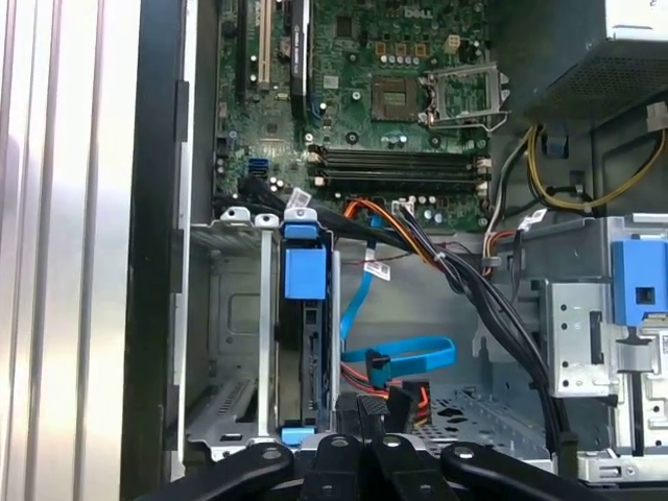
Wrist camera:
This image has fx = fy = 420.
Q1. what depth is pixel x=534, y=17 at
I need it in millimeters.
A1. That's 314 millimeters.

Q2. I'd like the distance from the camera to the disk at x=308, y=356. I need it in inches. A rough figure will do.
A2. Close to 9 inches.

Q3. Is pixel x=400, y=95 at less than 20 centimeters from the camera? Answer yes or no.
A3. no

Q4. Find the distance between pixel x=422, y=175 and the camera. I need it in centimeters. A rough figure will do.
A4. Approximately 36 centimeters.

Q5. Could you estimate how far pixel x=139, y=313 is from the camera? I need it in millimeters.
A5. About 194 millimeters from the camera.

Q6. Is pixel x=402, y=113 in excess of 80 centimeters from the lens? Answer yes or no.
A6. no

